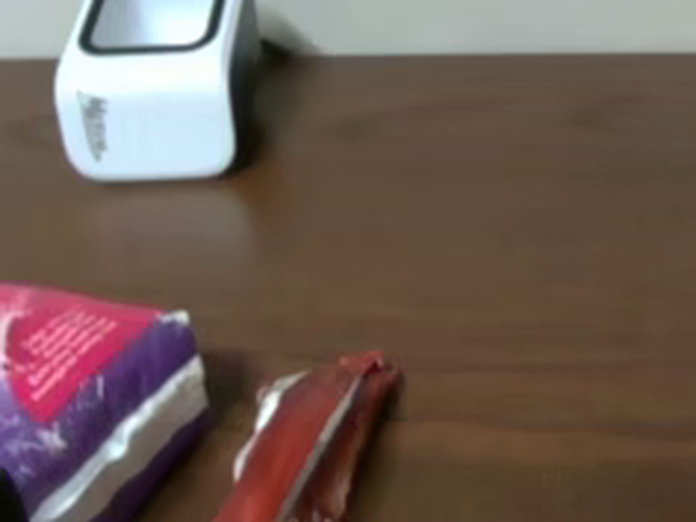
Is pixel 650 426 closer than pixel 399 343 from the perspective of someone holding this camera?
Yes

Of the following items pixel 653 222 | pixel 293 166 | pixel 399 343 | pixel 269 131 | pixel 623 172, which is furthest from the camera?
pixel 269 131

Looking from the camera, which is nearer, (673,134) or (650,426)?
(650,426)

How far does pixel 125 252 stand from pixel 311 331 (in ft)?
0.372

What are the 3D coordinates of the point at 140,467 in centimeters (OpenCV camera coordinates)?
(-6.3, 6.3, 31.5)

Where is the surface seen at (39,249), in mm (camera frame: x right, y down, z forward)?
(-140, -6, 470)

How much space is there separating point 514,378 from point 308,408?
80 millimetres

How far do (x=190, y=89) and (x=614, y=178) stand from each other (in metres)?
0.210

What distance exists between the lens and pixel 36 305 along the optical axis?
0.330m

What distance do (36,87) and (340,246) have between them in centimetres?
28.8

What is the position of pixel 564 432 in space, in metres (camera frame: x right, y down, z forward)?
(0.075, 0.059, 0.327)

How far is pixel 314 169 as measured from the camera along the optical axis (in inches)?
19.72

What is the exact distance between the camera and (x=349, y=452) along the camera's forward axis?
0.321 metres

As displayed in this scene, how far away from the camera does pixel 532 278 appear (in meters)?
0.399

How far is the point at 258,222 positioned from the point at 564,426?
0.194 m

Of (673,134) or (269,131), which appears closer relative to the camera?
(673,134)

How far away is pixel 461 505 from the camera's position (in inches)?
12.15

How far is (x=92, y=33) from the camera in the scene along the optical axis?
0.504 meters

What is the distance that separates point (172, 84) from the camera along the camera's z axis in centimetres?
47.3

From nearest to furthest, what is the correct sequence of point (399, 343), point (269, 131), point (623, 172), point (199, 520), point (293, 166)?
point (199, 520) → point (399, 343) → point (623, 172) → point (293, 166) → point (269, 131)

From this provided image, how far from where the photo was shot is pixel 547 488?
0.309 m

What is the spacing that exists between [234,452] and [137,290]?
4.50 inches

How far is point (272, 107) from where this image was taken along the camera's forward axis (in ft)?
1.859
